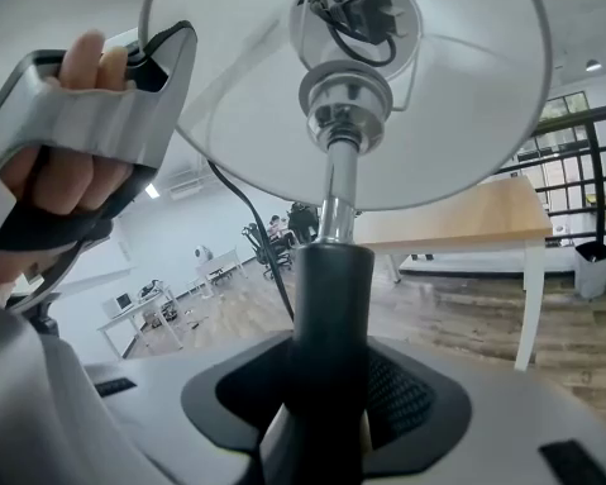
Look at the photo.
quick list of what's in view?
A white lampshade on a metal stem, a hand in a grey device, tables, office chairs, a black railing and a wood-look floor.

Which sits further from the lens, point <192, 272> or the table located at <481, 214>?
point <192, 272>

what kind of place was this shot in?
an office or lab space

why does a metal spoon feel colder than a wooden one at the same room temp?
Metal conducts heat away from your hand faster than wood does.

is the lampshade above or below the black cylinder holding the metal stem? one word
above

